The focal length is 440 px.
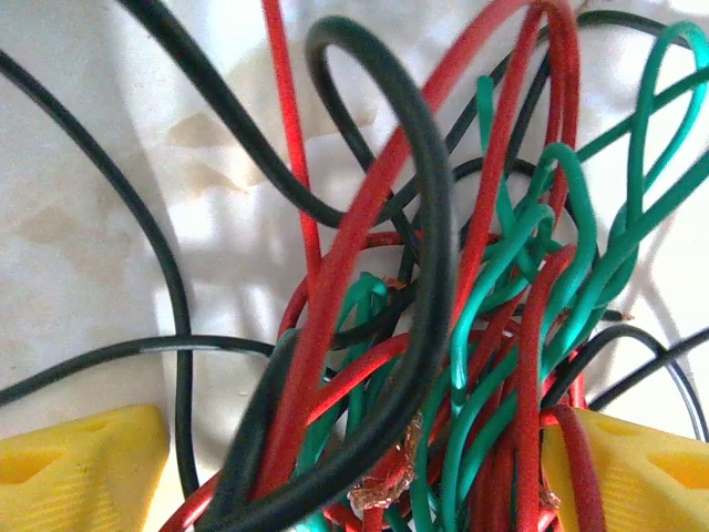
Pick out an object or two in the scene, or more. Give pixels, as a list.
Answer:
- cables [443, 278]

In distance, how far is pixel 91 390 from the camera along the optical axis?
92 mm

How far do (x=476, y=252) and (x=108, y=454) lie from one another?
0.07 meters

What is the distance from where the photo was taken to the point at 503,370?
88 mm

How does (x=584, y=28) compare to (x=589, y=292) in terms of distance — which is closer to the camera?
(x=589, y=292)

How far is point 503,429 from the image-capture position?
0.09 meters

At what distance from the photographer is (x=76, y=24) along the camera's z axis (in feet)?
0.29

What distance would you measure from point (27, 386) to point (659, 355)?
0.16 meters

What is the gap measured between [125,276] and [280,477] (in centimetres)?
6.2

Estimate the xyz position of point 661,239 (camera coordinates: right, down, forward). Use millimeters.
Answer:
(91, -9, 124)

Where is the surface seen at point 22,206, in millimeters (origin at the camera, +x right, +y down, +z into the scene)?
(-66, -13, 88)

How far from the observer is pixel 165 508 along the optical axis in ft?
0.31

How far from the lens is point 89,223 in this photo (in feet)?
0.30

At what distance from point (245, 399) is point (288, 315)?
2.2 cm

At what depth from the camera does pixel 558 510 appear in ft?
0.29

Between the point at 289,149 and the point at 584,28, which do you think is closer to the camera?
the point at 289,149

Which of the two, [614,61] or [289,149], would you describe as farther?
[614,61]

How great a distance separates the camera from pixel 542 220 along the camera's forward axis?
3.45 inches
